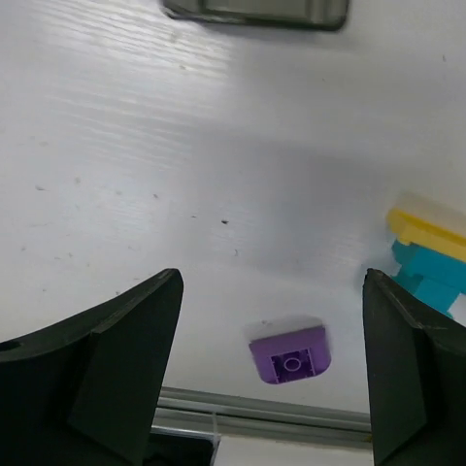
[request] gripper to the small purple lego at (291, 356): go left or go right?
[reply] right
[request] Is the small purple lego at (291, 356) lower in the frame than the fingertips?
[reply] yes
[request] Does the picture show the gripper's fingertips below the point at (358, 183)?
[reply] yes
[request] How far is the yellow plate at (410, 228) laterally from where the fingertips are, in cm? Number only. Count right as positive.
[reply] 9.3
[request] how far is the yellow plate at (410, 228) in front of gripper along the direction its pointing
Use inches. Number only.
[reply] 3.2
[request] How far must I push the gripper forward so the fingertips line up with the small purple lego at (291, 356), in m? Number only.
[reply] 0.035
